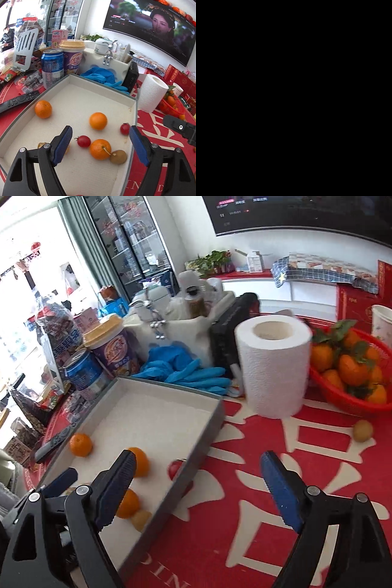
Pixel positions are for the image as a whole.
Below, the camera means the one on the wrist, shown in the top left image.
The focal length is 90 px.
the red-clothed desk at [155, 135]/the stem at [107, 151] closer to camera: stem
the spot at [127, 164] or the spot at [70, 31] nearer camera: spot at [127, 164]
the spot at [150, 130]-to-spot at [173, 78] depth gap (cm): 86.2
camera range to the small brown longan-like fruit at [118, 155] (cm): 12.6
